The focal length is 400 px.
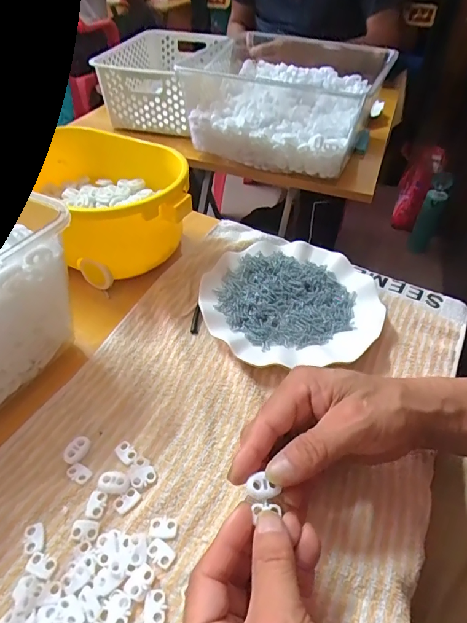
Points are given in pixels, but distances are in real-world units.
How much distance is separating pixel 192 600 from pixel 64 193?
18.50 inches

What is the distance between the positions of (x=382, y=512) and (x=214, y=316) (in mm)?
215

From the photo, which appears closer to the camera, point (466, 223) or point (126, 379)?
point (126, 379)

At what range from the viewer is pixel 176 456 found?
316 millimetres

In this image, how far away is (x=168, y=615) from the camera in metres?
0.243

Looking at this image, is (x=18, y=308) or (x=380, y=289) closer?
(x=18, y=308)

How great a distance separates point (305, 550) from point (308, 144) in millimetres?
544

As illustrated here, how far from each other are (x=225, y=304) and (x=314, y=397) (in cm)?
17.3

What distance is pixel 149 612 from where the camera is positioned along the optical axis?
0.243 metres

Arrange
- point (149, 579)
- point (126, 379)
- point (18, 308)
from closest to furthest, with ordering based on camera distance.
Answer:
point (149, 579) → point (18, 308) → point (126, 379)

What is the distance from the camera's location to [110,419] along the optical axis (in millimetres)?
334

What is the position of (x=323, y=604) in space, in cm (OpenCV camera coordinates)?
(5.5, 17.9, 24.7)

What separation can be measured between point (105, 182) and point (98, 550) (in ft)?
1.406

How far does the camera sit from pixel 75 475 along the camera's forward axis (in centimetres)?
29.9

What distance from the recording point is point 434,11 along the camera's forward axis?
1301 millimetres

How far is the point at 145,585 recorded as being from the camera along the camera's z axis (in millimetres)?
251

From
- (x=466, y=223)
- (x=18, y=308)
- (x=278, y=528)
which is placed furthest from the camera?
(x=466, y=223)

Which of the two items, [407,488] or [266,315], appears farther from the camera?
[266,315]

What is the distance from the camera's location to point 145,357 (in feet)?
1.255

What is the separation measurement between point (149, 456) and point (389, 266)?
152.0 centimetres

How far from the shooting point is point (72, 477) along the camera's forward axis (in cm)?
29.7

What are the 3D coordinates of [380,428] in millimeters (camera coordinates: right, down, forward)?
(89, 70, 244)

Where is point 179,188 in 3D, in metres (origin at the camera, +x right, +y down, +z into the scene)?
(-0.055, -0.126, 0.415)
